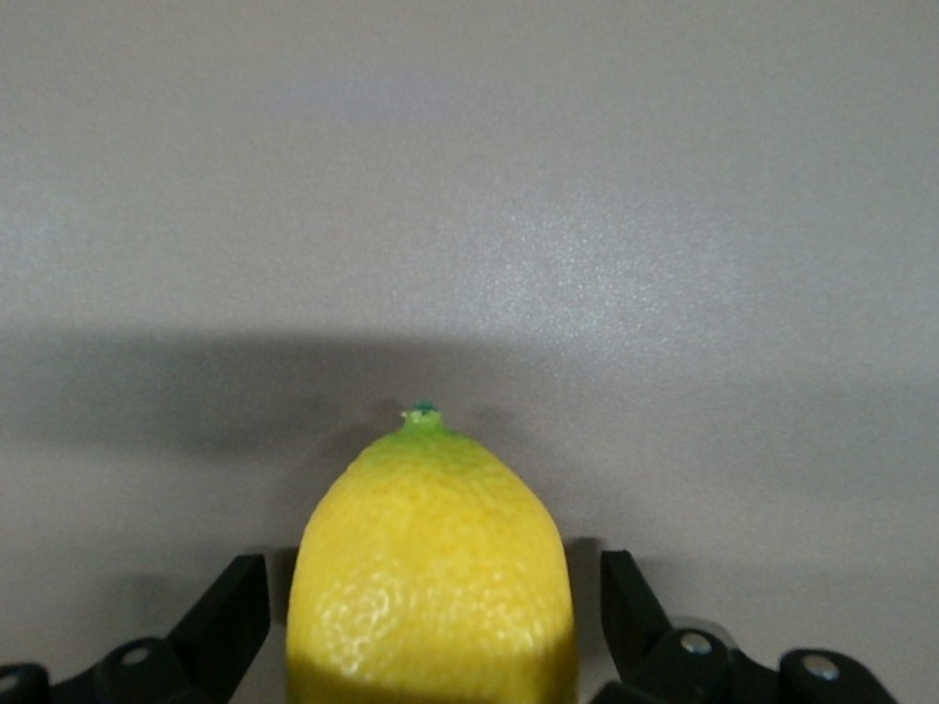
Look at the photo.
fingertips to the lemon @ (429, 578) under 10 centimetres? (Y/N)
Y.
